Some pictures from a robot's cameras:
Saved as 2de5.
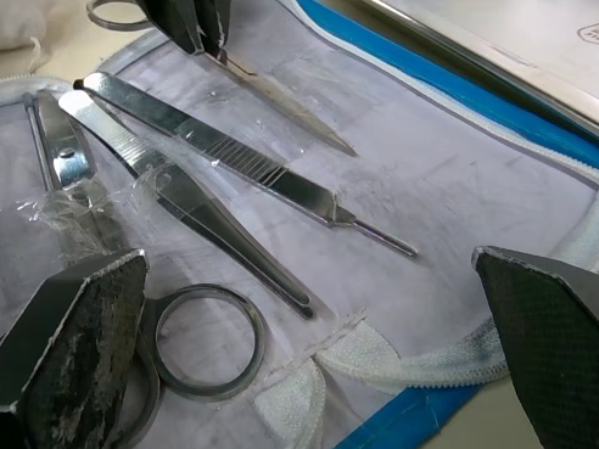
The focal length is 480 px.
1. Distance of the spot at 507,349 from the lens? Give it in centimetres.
8.8 cm.
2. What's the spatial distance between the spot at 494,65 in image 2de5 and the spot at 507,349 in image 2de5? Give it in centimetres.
10.4 cm.
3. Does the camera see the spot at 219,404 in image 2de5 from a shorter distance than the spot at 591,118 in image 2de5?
Yes.
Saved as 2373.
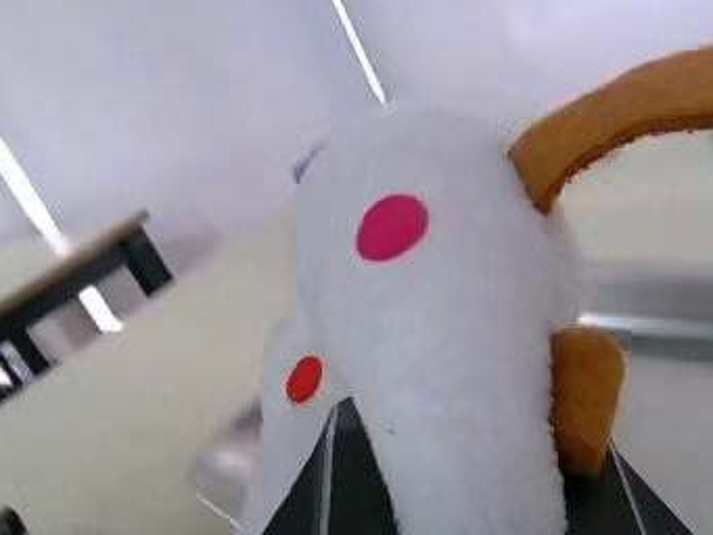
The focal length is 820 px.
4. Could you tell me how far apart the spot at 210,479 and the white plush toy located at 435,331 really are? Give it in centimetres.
35.0 cm.
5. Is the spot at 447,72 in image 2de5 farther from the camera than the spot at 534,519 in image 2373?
Yes.
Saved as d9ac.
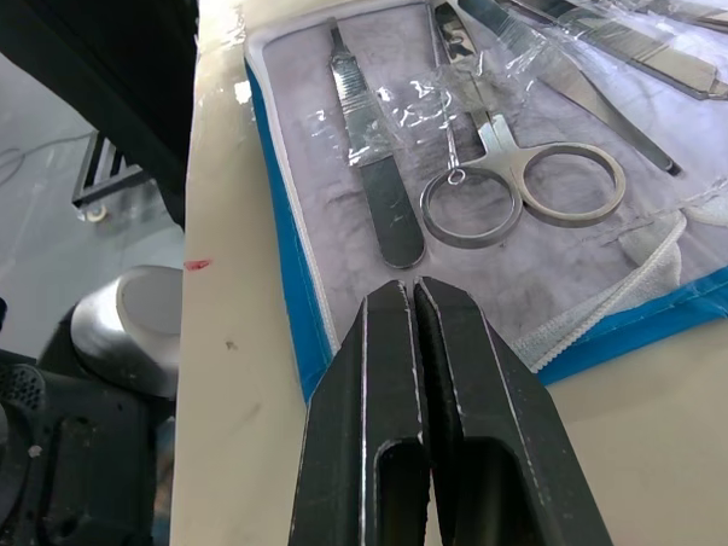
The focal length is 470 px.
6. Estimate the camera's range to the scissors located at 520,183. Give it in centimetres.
11.9 cm.
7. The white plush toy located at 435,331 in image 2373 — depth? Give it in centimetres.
7.3 cm.
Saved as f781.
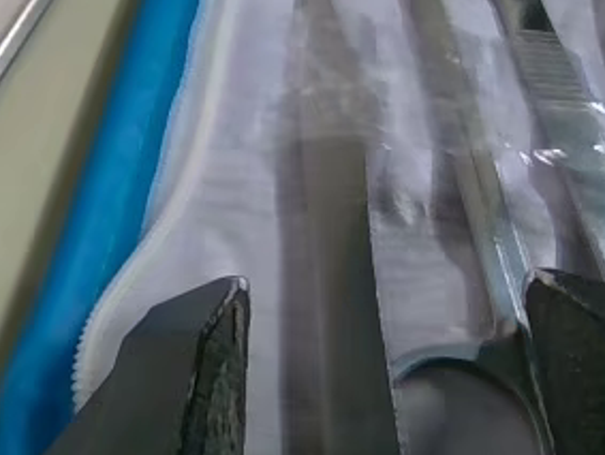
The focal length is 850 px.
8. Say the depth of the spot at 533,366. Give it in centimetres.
10.5 cm.
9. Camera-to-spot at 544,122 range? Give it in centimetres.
13.0 cm.
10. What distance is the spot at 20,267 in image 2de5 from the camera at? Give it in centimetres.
10.5 cm.
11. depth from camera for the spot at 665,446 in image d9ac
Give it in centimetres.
8.6 cm.
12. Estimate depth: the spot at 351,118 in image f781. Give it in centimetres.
13.1 cm.
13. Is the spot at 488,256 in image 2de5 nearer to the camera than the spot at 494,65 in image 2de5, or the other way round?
The spot at 488,256 in image 2de5.
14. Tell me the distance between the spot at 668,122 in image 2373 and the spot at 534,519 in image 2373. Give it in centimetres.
4.4 cm.
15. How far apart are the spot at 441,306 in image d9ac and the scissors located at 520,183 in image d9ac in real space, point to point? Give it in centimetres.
5.5 cm.
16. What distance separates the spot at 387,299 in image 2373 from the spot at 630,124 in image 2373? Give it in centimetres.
3.1 cm.
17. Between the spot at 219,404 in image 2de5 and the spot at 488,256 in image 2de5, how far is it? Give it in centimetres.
6.0 cm.
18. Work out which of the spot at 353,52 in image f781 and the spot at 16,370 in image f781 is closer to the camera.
The spot at 16,370 in image f781.
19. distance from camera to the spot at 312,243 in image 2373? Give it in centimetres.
10.1 cm.
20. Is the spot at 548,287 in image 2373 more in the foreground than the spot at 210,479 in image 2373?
Yes.
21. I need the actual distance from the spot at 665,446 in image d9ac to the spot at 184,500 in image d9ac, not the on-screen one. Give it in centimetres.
9.8 cm.
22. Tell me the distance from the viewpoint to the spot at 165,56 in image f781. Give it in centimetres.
14.3 cm.
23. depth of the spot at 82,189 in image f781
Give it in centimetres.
12.2 cm.
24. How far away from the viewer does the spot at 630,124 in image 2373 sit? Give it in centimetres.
8.4 cm.
